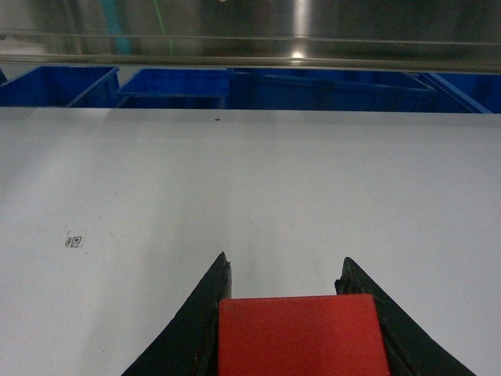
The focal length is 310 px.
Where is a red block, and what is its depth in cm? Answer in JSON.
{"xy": [311, 336], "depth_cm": 6.2}
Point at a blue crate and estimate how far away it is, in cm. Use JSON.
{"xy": [329, 90], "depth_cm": 71.9}
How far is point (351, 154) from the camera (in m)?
0.40
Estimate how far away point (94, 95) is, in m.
1.17
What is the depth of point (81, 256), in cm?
28.2
